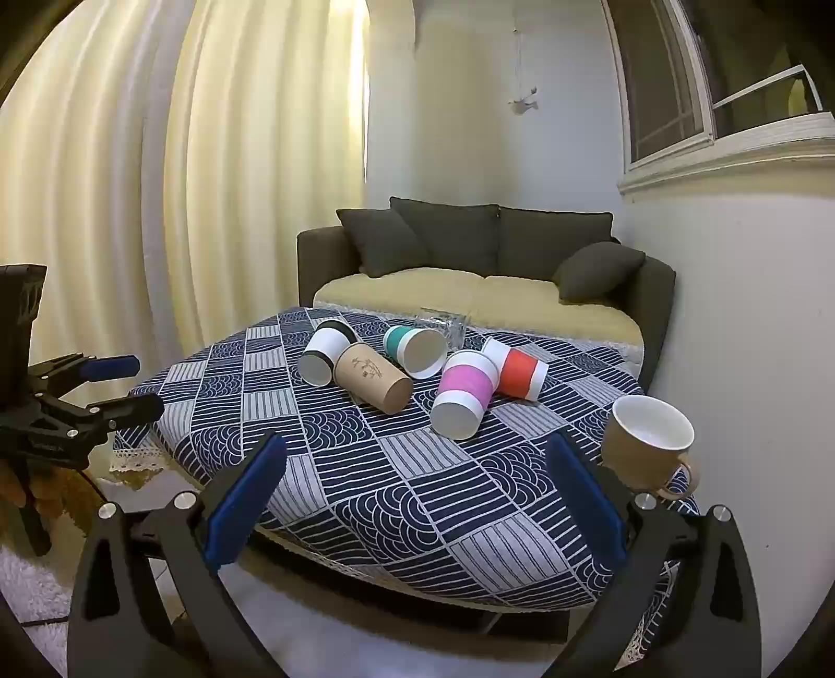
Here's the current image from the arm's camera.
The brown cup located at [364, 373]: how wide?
About 55 millimeters.
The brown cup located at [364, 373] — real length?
About 100 millimeters.
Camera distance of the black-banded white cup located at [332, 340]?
About 449 millimeters.
